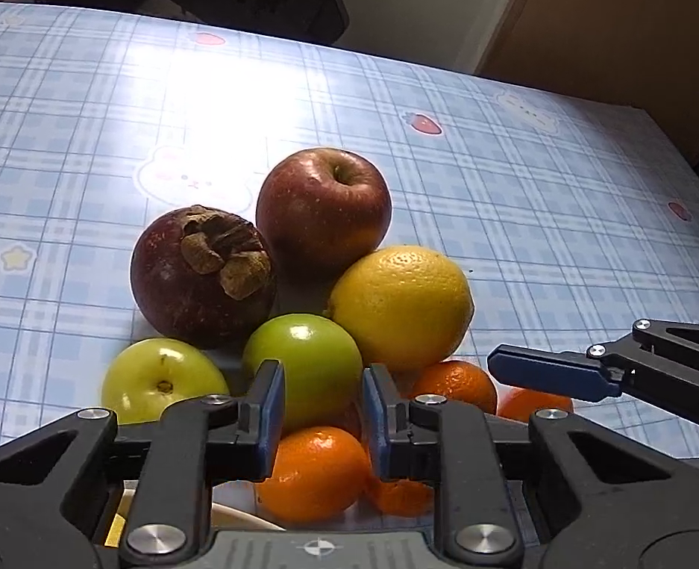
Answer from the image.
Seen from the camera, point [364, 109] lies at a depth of 39 cm.
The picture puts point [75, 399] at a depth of 20 cm.
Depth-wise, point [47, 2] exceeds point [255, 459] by 88 cm.
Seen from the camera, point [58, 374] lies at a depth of 21 cm.
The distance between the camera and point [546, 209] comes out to 38 cm.
